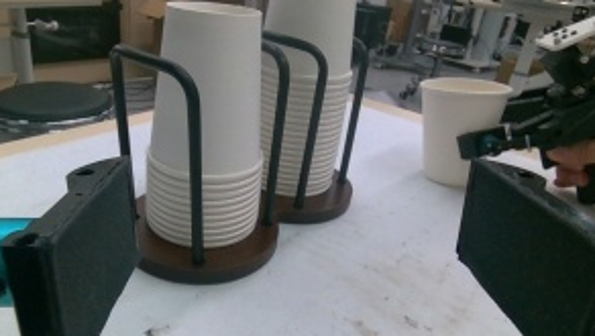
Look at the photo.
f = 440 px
Say the depth of the holder at column 235, row 249.
Answer:
276 mm
Order the spot at column 212, row 263 and the spot at column 414, row 157 by distance to the camera: which is closest?
Answer:
The spot at column 212, row 263
How far away does the spot at column 443, row 163 sit from the point where this was shot?
Answer:
437 mm
I need to know: is the spot at column 7, row 131 over 1500 mm from the camera?
Answer:
No
the camera and the spot at column 394, row 206 more than 960 mm apart?
Answer:
No
If I'm looking through this camera, how far away is the spot at column 41, row 33?
Answer:
2297 mm
how far is the holder at column 235, row 249 from the spot at column 212, row 263 in real life
Answer:
20 mm
How far from the camera would you say the spot at column 229, row 25 is?
Answer:
229 mm
